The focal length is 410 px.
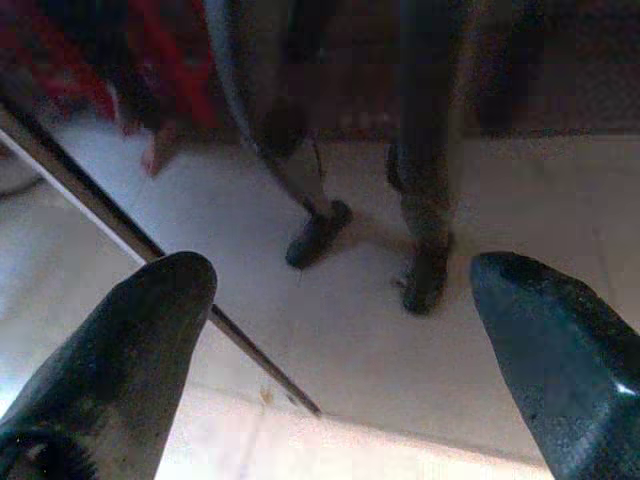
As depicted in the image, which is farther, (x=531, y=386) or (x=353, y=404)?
(x=353, y=404)

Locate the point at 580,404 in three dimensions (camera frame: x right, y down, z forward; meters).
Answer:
(0.040, 0.026, 0.063)

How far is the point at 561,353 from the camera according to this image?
0.07 meters

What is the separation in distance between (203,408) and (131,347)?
765mm

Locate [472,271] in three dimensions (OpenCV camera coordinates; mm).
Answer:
(37, 9, 99)

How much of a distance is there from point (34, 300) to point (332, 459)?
79.7 cm

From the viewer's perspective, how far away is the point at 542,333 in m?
0.07

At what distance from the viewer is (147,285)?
0.08 m

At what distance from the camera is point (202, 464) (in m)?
0.69

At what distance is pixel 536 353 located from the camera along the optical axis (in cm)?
7.3

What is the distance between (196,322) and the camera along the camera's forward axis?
8.8 cm

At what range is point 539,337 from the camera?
0.234 ft

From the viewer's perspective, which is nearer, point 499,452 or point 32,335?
point 499,452

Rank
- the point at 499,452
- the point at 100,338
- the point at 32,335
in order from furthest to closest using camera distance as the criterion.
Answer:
the point at 32,335 → the point at 499,452 → the point at 100,338

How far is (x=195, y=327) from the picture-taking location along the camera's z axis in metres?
0.09

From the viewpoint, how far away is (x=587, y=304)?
2.63 inches

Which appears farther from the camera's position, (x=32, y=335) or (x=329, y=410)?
(x=32, y=335)

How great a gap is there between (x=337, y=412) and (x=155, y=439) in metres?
0.67

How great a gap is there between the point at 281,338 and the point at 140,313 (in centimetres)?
63.0

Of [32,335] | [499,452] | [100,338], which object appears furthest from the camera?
[32,335]

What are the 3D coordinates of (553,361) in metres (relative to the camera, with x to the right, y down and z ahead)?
(0.039, 0.021, 0.068)

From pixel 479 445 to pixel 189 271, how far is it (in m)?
0.65

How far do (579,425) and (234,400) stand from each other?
75.3 centimetres
